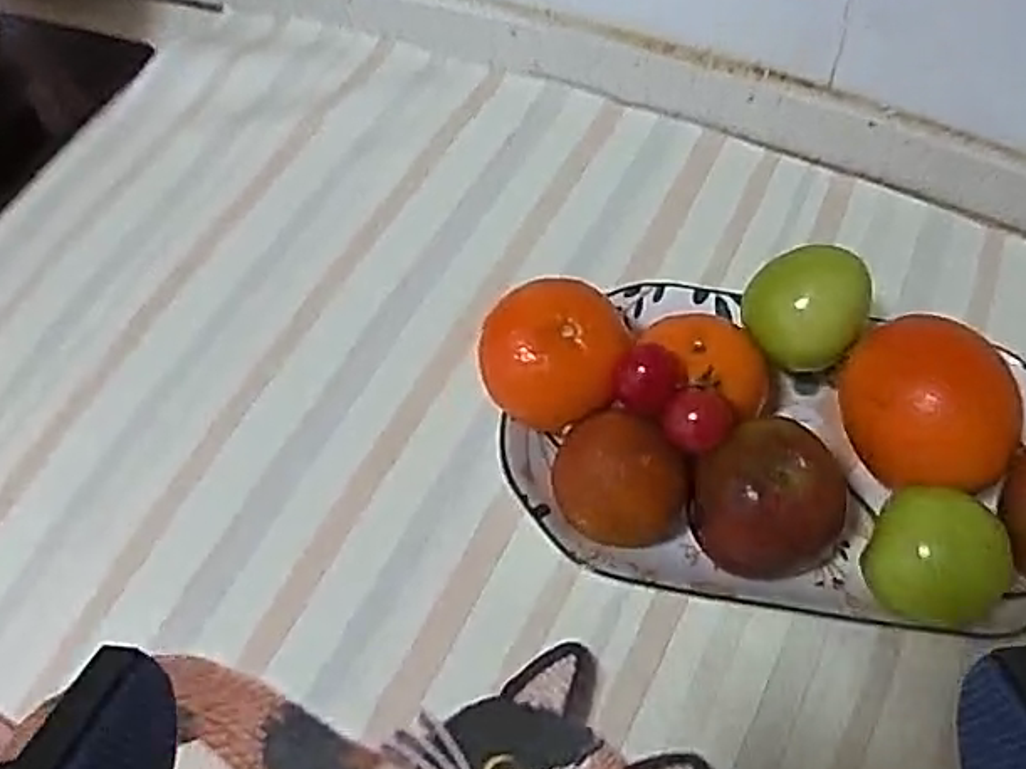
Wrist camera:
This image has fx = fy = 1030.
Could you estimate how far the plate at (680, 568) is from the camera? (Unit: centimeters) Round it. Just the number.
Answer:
42
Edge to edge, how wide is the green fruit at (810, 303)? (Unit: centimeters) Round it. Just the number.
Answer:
6
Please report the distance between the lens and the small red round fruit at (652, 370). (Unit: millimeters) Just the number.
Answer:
410
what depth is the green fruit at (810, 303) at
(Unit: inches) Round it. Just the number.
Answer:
17
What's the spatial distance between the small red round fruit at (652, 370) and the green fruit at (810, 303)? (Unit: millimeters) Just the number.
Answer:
83
